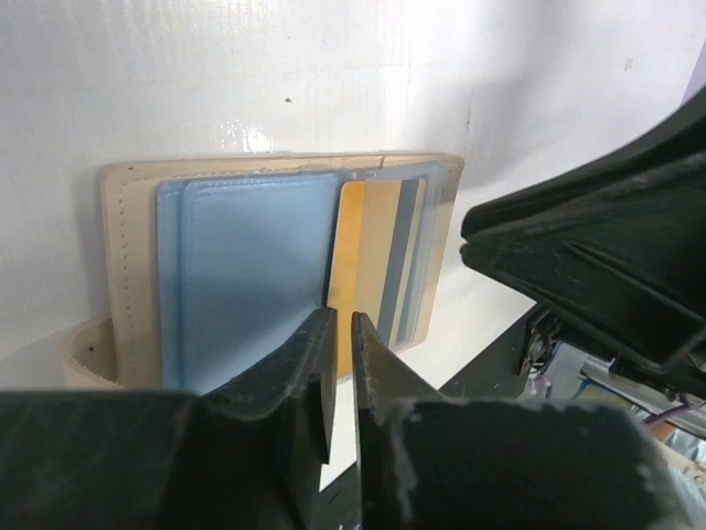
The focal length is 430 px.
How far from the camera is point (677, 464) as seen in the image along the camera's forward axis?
3.542 ft

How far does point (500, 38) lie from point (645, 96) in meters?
0.296

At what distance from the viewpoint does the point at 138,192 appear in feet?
0.358

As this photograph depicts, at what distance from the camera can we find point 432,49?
16.9 centimetres

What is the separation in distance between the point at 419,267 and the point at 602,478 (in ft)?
0.607

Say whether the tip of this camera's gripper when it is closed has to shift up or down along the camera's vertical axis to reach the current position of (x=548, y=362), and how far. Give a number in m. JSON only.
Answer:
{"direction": "down", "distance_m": 0.097}

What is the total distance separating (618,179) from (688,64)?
463 mm

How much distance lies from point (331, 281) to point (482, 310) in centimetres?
17.7

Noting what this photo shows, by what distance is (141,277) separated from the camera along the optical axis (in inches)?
4.62

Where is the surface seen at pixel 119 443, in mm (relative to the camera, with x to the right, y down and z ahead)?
(-17, 13, 31)

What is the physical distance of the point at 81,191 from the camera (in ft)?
0.328

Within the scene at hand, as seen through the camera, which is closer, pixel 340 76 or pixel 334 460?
pixel 340 76

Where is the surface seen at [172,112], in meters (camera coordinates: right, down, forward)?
(-0.047, -0.040, 0.108)

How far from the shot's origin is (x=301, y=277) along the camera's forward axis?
0.159 meters

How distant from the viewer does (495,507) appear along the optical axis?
2.9cm

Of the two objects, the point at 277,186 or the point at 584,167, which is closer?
the point at 277,186

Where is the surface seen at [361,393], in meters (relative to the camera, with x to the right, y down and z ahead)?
(0.001, 0.022, 0.078)

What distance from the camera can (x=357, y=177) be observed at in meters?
0.160

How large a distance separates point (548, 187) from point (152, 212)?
0.141m

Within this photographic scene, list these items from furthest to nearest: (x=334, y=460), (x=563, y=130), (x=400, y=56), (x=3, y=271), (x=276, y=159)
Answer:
(x=563, y=130), (x=334, y=460), (x=400, y=56), (x=276, y=159), (x=3, y=271)

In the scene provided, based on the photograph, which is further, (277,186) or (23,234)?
(277,186)

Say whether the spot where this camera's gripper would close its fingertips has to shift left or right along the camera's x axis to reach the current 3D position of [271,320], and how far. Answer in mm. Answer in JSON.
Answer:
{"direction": "left", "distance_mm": 26}

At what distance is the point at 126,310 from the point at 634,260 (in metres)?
0.161

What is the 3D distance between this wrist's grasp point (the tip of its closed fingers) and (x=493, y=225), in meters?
0.071

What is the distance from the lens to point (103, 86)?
96mm

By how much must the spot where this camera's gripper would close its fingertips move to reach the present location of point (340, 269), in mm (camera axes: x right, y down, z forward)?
(-2, -16, 20)

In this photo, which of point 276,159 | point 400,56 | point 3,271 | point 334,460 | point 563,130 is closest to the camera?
point 3,271
